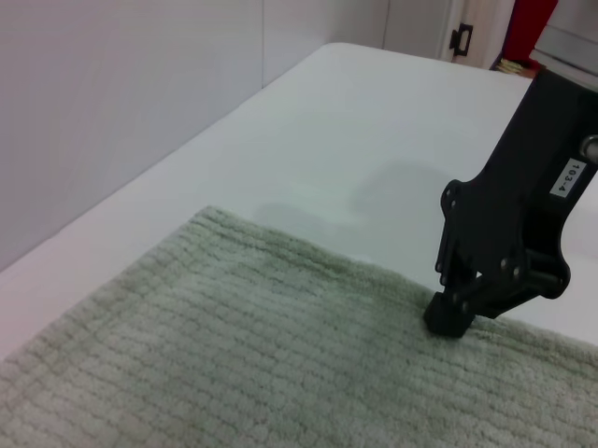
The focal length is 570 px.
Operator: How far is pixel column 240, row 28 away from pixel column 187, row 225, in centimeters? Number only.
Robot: 21.8
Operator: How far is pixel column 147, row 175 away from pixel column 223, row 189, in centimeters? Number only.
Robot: 5.9
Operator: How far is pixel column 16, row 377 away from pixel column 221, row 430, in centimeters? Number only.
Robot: 9.9
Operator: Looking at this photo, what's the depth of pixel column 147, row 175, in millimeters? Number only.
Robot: 413
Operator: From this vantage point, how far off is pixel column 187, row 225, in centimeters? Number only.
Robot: 35.5
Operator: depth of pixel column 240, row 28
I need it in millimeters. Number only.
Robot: 490
